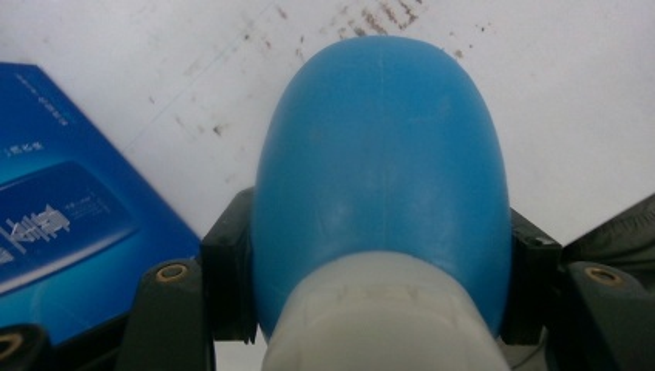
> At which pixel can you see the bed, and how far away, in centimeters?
I can't tell, because I don't see any bed.
> What distance is the spot at (138, 207) from the camera at? No need to be exact. Reply in plain English.
Its depth is about 26cm.
> From the camera, how far is the blue bottle located at (382, 172)? No need to be exact. Reply in plain English.
7cm from the camera.
> please estimate depth for the spot at (597, 296)
No need to be exact. Reply in plain English.
Approximately 6cm.
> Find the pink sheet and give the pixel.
I can't tell, because I don't see any pink sheet.
